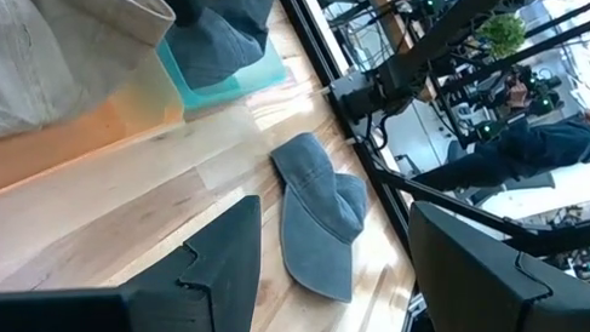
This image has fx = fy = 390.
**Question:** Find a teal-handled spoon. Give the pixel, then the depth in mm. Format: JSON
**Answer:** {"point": null, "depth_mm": null}

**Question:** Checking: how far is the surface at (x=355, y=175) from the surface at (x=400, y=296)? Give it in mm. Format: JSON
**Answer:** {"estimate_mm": 240}

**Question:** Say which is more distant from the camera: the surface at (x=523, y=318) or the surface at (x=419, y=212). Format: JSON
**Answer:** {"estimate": "surface at (x=419, y=212)"}

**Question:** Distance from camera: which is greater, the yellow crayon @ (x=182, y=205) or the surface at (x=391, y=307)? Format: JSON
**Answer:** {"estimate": null}

